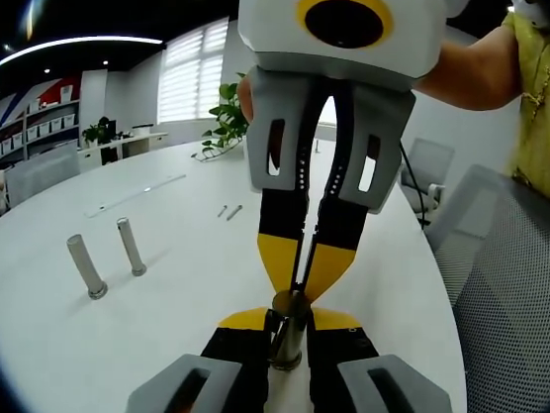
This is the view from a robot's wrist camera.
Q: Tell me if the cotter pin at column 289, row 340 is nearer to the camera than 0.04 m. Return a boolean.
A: False
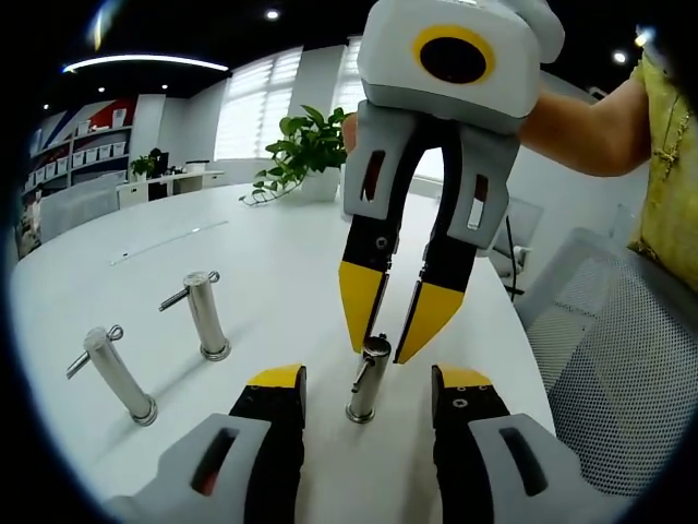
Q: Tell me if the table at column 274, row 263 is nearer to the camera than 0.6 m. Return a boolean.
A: True
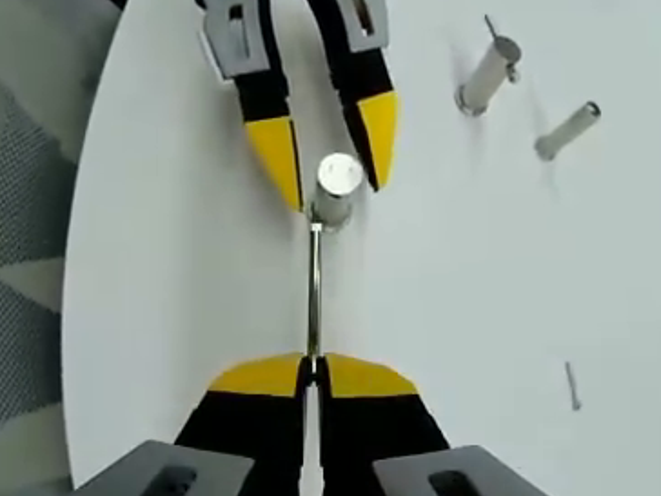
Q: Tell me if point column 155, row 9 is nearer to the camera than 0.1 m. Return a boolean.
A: False
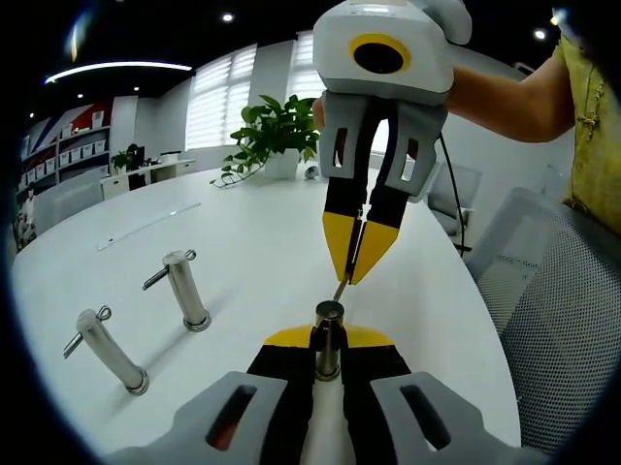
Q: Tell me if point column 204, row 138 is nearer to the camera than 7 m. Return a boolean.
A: True
